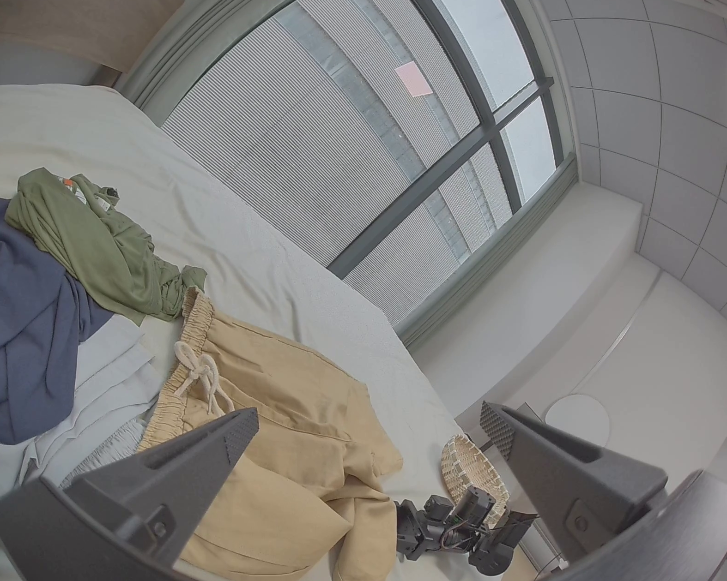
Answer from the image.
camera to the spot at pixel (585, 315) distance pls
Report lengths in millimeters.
1888 millimeters

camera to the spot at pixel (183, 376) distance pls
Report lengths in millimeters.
203 millimeters

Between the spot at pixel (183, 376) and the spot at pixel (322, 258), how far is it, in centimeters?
153.8 centimeters

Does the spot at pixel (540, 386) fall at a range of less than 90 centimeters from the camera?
no

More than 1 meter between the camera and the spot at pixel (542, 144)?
yes

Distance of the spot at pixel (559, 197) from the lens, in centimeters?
198.4 centimeters

